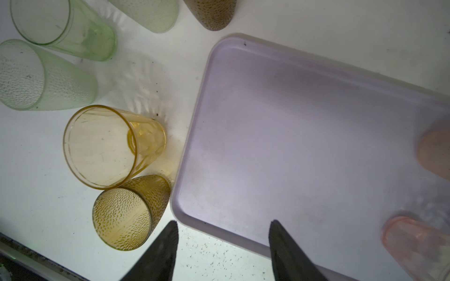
After a horizontal flip of the picture, which one should I tell a viewer is the rightmost, the amber tumbler at [127, 138] or the faceted pink tumbler at [408, 232]? Return JSON. Answer: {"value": "the amber tumbler"}
If the faceted pink tumbler at [408, 232] were slid straight toward the amber tumbler at [127, 138], would it move right or left across the image? Return JSON. Answer: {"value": "left"}
With x increasing rightward, is the step dx from the lilac tray at [305, 133] to the image centre positive? Return JSON. Answer: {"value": "no"}
Scanning the photo bottom row first and moving up, which gets encountered earlier, the faceted pink tumbler at [408, 232] or the amber tumbler at [127, 138]? Return JSON. Answer: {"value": "the faceted pink tumbler"}
